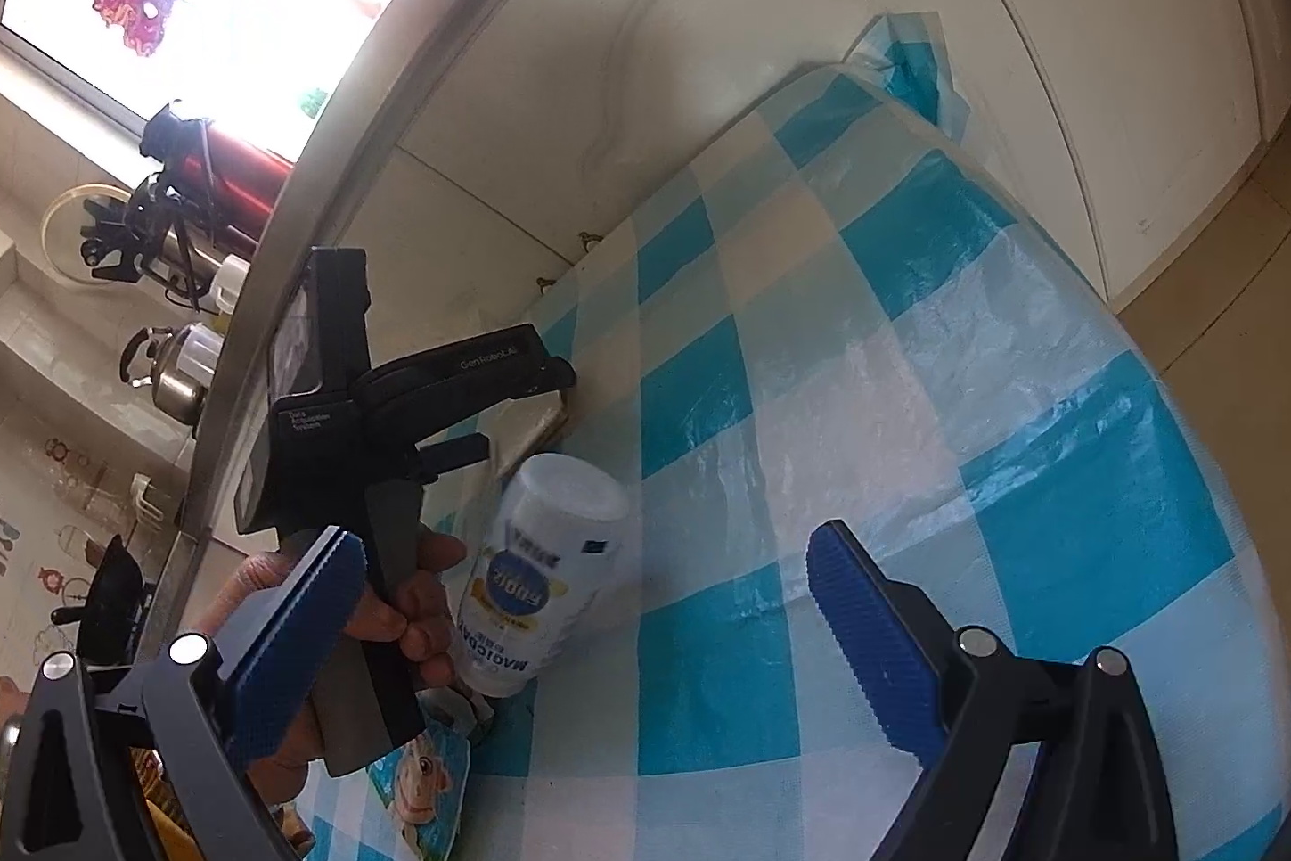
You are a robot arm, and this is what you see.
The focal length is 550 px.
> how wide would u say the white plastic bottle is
Around 3.9cm, I'd say.
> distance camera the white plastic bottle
Depth: 15.8cm.
